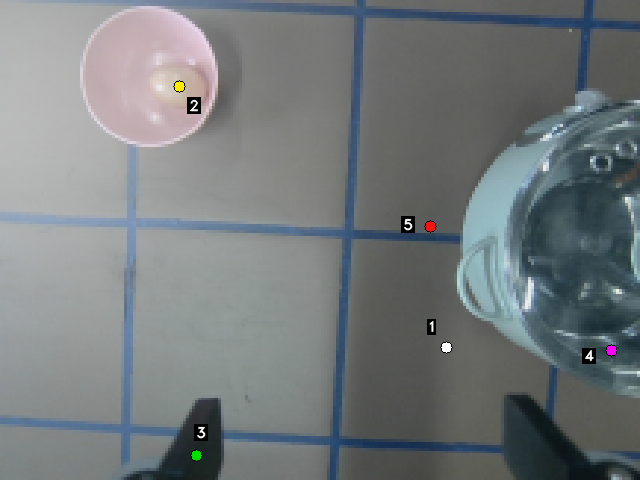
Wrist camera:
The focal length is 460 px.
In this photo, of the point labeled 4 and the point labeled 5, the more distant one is the point labeled 5.
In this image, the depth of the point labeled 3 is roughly 12 centimeters.
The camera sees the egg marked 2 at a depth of 46 centimeters.
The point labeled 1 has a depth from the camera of 52 centimeters.
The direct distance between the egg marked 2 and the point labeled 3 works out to 42 centimeters.
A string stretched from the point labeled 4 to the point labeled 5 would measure 21 centimeters.
